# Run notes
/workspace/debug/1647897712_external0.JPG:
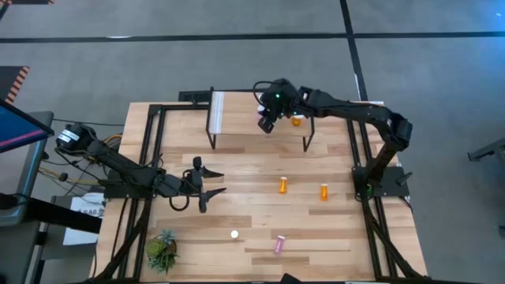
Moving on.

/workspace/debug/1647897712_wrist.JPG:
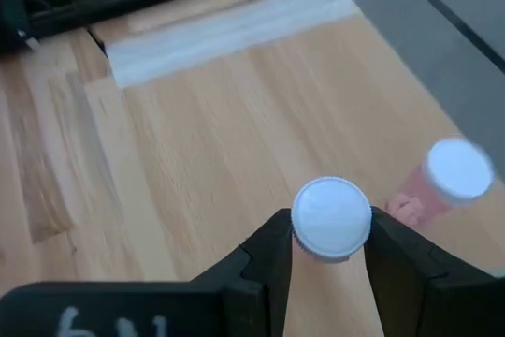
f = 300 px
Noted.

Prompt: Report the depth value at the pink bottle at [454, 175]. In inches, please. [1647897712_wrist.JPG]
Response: around 4.8 in

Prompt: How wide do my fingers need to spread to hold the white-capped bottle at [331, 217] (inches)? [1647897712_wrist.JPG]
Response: around 1.0 in

